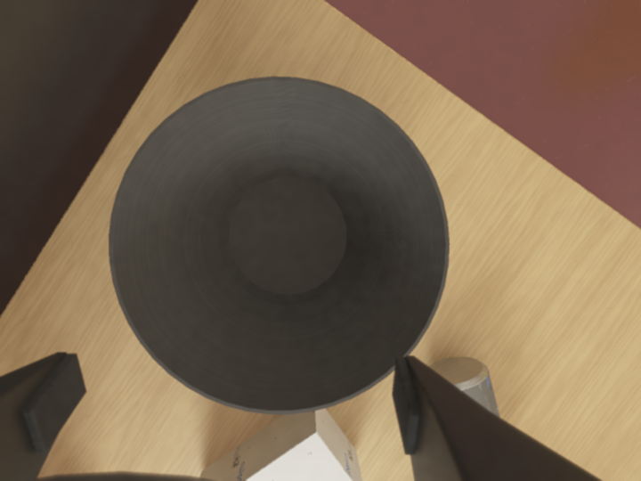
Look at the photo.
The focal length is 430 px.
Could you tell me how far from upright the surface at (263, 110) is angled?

approximately 23°

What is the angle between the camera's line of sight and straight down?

approximately 6°

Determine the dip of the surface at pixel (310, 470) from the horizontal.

approximately 0°

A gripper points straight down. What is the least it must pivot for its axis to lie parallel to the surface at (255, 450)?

approximately 0°

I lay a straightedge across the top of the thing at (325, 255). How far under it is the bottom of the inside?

approximately 5.0 inches

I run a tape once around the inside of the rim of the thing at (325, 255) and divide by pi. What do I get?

approximately 9.5 inches

